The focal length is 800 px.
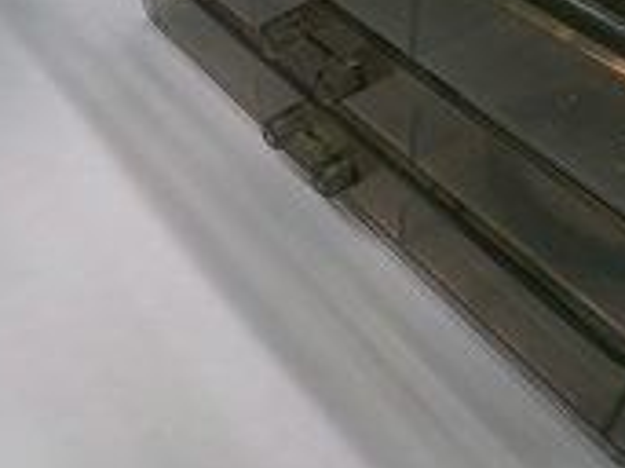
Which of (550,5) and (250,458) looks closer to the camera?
(550,5)

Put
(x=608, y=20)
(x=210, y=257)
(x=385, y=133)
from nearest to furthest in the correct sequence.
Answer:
1. (x=608, y=20)
2. (x=385, y=133)
3. (x=210, y=257)

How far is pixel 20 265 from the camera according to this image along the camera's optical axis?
24.1 centimetres

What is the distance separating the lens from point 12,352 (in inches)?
8.67

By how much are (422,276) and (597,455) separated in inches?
2.49

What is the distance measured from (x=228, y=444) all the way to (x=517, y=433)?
71mm

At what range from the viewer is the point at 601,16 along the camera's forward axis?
0.134 meters

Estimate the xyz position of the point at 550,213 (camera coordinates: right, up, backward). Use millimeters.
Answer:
(48, 4, -171)

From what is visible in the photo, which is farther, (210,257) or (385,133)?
(210,257)

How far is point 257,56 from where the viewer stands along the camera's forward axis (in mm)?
246

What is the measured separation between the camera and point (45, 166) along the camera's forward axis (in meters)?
0.267

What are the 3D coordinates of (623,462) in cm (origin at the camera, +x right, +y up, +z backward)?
(7.1, -5.3, -19.4)

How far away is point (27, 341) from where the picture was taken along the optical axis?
8.76 inches

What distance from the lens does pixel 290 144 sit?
24.9cm

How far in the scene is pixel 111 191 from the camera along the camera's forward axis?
0.846ft

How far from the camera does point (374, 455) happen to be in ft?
0.652

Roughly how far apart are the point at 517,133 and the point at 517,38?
0.87 inches

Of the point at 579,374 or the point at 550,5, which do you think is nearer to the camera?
the point at 550,5

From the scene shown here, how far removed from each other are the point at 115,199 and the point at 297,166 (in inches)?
2.39

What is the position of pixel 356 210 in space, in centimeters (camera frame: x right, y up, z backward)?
(1.2, 0.7, -24.3)

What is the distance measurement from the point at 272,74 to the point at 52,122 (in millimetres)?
89

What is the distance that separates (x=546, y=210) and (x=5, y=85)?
214mm

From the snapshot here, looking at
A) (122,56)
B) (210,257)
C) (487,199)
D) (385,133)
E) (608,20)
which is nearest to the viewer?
(608,20)
